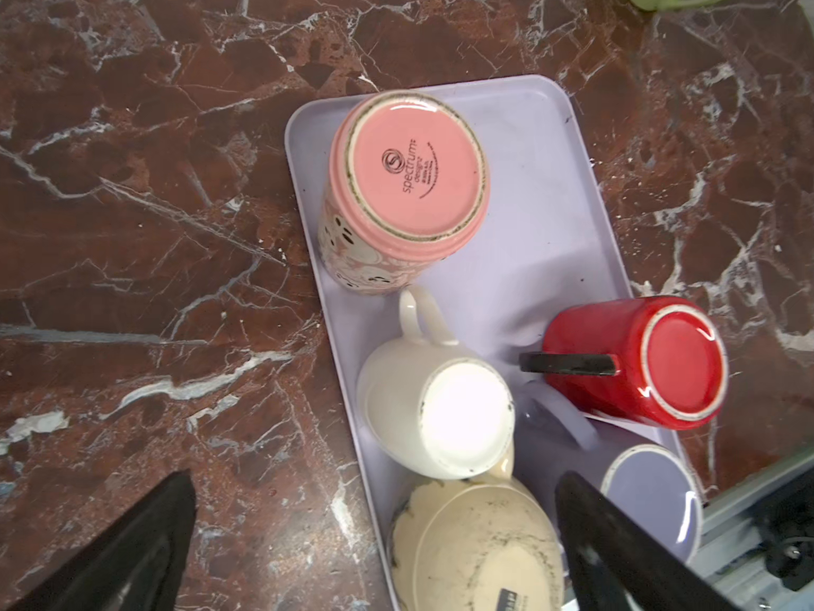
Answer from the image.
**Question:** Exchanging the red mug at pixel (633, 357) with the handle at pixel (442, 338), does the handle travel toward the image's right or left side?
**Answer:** right

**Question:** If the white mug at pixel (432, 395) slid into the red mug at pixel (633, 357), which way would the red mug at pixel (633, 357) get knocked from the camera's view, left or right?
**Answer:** right

